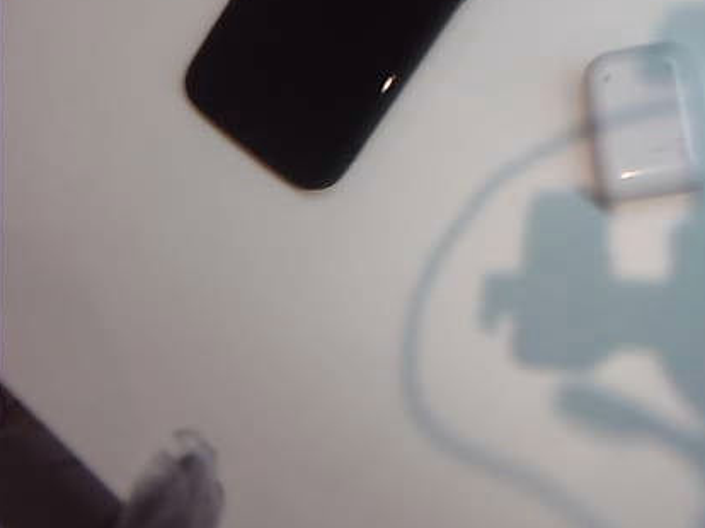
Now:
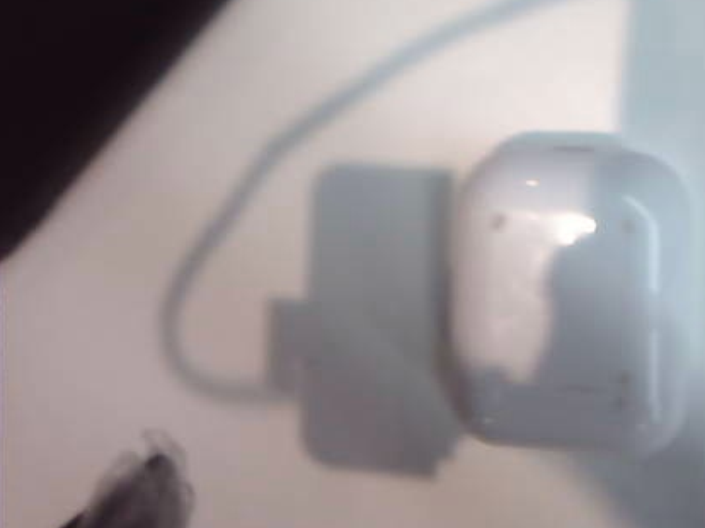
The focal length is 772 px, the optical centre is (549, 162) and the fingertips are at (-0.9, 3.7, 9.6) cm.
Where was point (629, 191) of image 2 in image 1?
[666, 53]
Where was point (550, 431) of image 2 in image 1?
[651, 180]
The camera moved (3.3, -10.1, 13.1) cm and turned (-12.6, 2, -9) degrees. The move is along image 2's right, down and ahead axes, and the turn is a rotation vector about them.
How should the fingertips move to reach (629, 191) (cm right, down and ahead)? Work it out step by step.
Same point in image 1: (666, 53)
Lens distortion: small
Corrected for the turn = (666, 53) rotated by (12.6, -2, 9) degrees = (674, -108)
Shift in y = -108 - 191 = -299 px
Pixels from centre = -108 - 162 = -270 px
Depth = (focal length · move down - pixels from centre · move ahead) / shift = (772 · (-10.1) - (-270) · 13.1) / (-299) = (-7797.2 - (-3537)) / (-299) = -4260.2 / (-299) = 14.2 cm
Right of the camera = (x - centre x) · depth / focal length = (629 - 549) · 14.2 / 772 = 1.5 cm
Down from the camera = (y - centre y) · depth / focal length = (191 - 162) · 14.2 / 772 = 0.5 cm
From the fingertips = (right, down, depth) - fingertips = (1.5, 0.5, 14.2) - (-0.9, 3.7, 9.6) = (2.4, -3.2, 4.6) cm
Between the fingers? no
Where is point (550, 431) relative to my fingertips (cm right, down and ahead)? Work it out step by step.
Same point in image 1: (651, 180)
Lens distortion: small
Corrected for the turn = (651, 180) rotated by (12.6, -2, 9) degrees = (635, 23)
Shift in y = 23 - 431 = -408 px
Pixels from centre = 23 - 162 = -139 px
Depth = (focal length · move down - pixels from centre · move ahead) / shift = (772 · (-10.1) - (-139) · 13.1) / (-408) = (-7797.2 - (-1820.9)) / (-408) = -5976.3 / (-408) = 14.6 cm
Right of the camera = (x - centre x) · depth / focal length = (550 - 549) · 14.6 / 772 = 0.0 cm
Down from the camera = (y - centre y) · depth / focal length = (431 - 162) · 14.6 / 772 = 5.1 cm
From the fingertips = (right, down, depth) - fingertips = (0.0, 5.1, 14.6) - (-0.9, 3.7, 9.6) = (0.9, 1.4, 5.0) cm
Between the fingers? no
